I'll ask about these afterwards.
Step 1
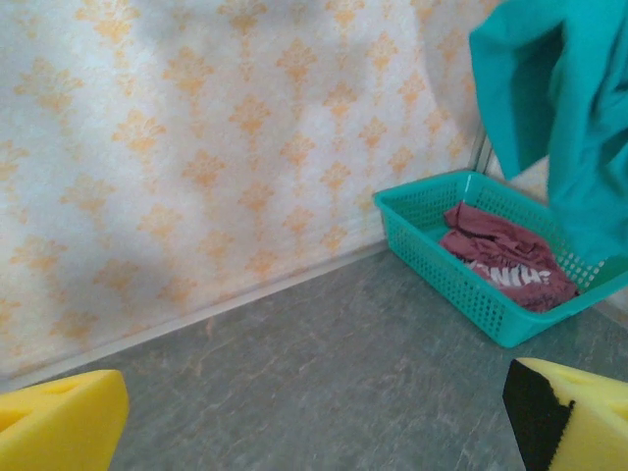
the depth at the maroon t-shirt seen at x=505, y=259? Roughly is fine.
~64 centimeters
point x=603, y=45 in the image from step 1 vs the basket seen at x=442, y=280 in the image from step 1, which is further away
The basket seen at x=442, y=280 in the image from step 1
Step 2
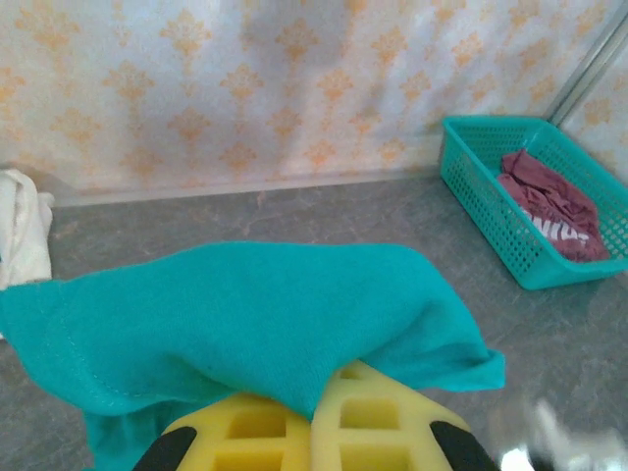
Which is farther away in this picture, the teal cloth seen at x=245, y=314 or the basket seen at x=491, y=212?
The basket
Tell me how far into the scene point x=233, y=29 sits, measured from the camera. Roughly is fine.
~47 centimeters
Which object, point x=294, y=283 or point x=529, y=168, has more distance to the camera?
Point x=529, y=168
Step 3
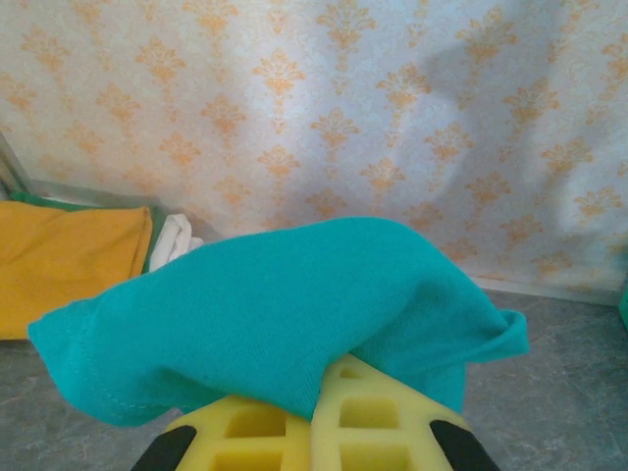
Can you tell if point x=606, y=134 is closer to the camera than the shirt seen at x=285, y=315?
No
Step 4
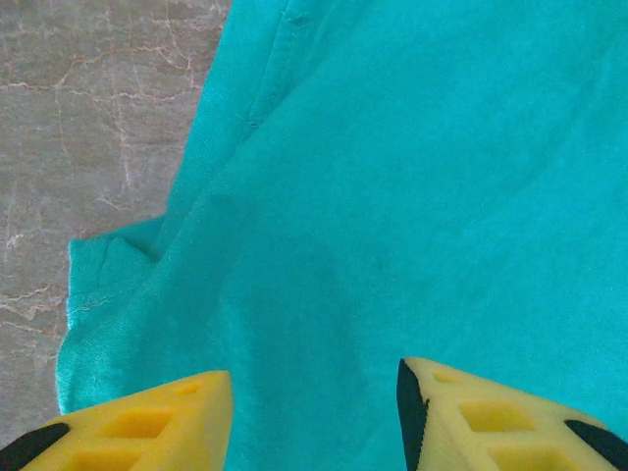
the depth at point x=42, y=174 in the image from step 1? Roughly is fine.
~42 centimeters
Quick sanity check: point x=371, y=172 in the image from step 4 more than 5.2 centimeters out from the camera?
Yes
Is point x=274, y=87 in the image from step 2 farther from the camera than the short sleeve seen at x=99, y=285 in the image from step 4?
Yes
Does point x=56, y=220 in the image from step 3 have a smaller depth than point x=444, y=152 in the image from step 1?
Yes
